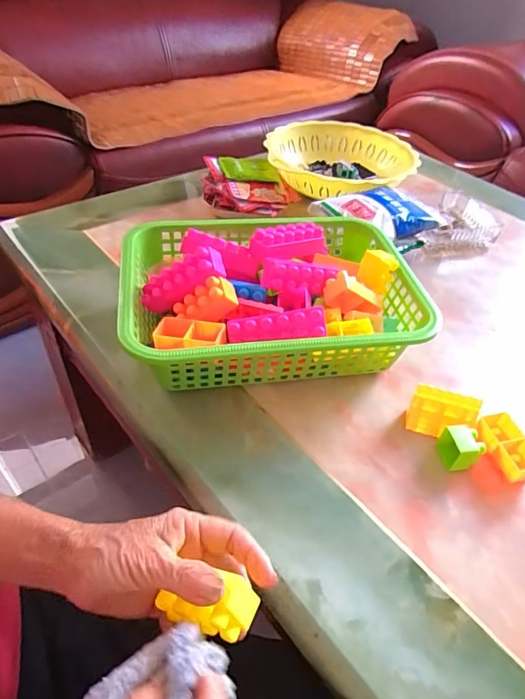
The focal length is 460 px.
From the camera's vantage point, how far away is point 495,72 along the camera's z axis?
4.259 ft

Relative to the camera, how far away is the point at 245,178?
2.275 ft

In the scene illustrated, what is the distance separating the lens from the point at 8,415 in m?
1.015

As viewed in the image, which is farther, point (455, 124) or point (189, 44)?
point (189, 44)

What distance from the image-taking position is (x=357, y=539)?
0.361 metres

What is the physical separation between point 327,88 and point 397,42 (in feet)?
0.868

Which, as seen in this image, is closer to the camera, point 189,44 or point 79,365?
point 79,365

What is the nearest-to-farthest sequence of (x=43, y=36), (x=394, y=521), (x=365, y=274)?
(x=394, y=521), (x=365, y=274), (x=43, y=36)

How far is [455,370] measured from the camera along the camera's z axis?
1.681 ft

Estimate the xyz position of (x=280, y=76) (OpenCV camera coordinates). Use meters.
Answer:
(0.061, -0.936, 1.582)

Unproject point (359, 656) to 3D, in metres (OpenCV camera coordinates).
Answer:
(0.064, 0.204, 0.306)

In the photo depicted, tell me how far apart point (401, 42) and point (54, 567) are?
1742mm

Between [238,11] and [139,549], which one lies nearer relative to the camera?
[139,549]

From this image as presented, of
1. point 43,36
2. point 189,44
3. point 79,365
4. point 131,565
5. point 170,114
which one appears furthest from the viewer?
point 189,44

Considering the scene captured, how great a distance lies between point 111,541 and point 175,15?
1.786 m

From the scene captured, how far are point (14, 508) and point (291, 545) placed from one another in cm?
20.2

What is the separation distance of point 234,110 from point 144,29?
477 mm

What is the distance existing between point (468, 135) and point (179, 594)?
1.437 metres

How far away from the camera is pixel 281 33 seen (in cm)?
170.3

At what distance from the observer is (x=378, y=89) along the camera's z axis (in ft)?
4.941

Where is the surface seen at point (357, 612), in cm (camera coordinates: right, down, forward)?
(6.7, 18.5, 32.4)

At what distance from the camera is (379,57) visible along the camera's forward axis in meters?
1.449

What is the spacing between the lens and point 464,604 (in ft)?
1.096
